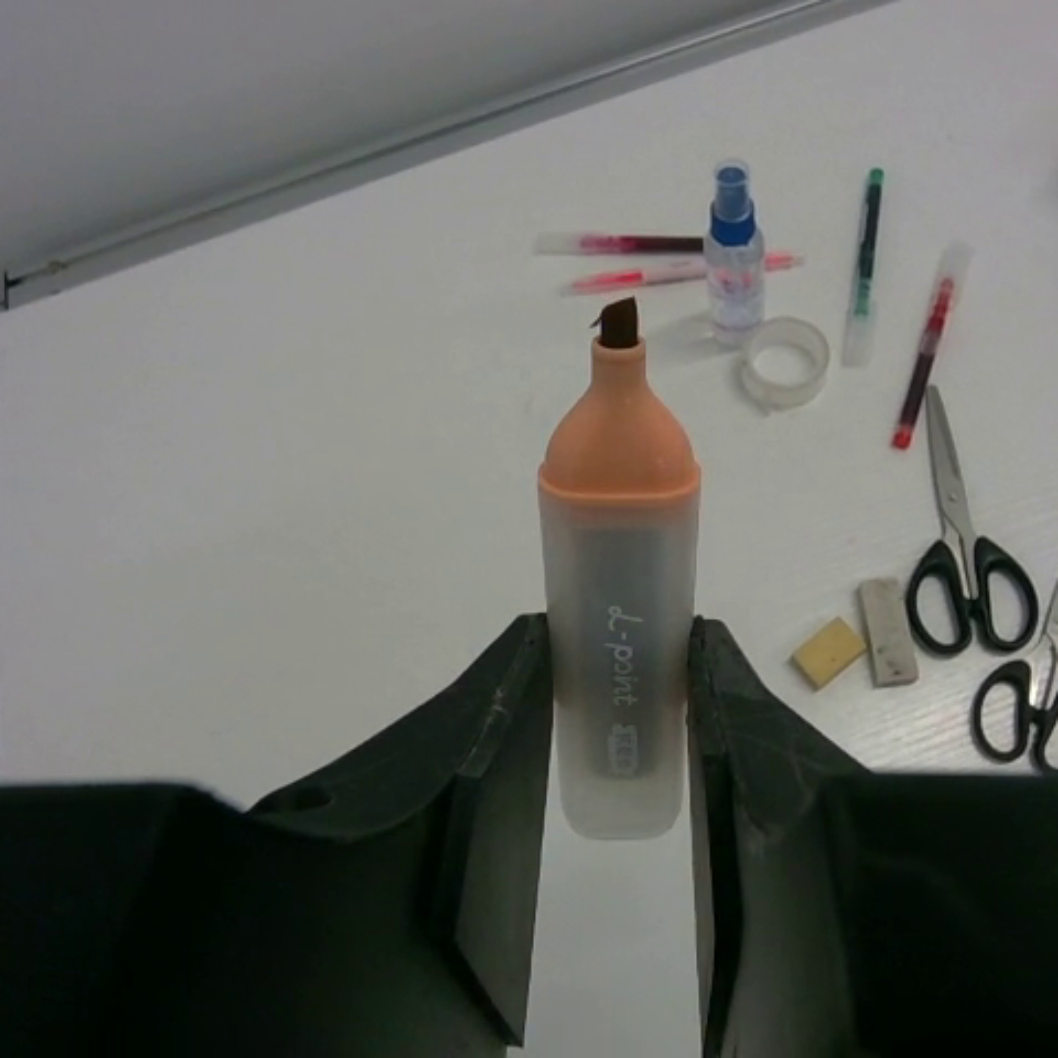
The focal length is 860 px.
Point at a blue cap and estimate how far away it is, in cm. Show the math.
Pixel: (730, 214)
Edges: (732, 162), (732, 243)
Apparent size = 243 − 162 = 81 px
Actual size ≈ 3.9 cm
Depth = focal length × actual size / apparent size = 860 × 3.9 / 81 = 41.4 cm
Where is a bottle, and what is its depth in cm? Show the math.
Pixel: (618, 474)
Edges: (545, 567), (693, 567)
Apparent size = 693 − 545 = 148 px
Actual size ≈ 2.2 cm
Depth = focal length × actual size / apparent size = 860 × 2.2 / 148 = 12.8 cm
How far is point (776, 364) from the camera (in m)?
0.506
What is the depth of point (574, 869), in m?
0.421
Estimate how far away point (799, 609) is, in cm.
45.4
